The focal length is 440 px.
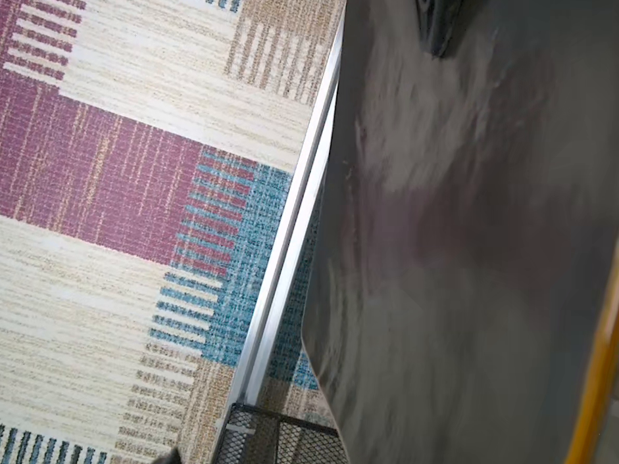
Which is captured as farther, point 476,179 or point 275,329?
point 275,329

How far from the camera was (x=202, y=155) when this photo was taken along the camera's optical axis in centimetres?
50.8

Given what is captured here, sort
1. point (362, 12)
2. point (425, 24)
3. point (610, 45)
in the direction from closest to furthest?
point (610, 45)
point (425, 24)
point (362, 12)

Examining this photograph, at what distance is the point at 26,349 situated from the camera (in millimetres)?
511

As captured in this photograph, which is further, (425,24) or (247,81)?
(247,81)

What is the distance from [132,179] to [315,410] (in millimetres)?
316

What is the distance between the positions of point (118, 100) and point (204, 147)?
10.2cm

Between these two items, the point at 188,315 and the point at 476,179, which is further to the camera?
the point at 188,315

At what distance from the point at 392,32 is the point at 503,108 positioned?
0.103 m

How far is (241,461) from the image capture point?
0.465 m

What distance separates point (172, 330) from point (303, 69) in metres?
0.311

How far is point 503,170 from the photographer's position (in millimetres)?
94

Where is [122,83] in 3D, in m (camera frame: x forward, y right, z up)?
(0.507, -0.200, 0.152)

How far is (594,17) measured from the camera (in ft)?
0.234

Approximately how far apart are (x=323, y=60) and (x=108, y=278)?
32.9cm

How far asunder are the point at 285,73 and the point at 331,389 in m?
0.384

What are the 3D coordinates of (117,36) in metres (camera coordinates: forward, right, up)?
(0.506, -0.206, 0.200)

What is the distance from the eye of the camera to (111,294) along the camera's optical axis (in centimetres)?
51.0

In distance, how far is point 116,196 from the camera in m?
0.508

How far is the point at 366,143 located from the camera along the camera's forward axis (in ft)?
0.683

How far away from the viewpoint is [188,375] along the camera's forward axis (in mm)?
512

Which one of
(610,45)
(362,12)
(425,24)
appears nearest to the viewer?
(610,45)

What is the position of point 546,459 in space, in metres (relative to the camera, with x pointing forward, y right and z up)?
(0.069, 0.039, -0.035)
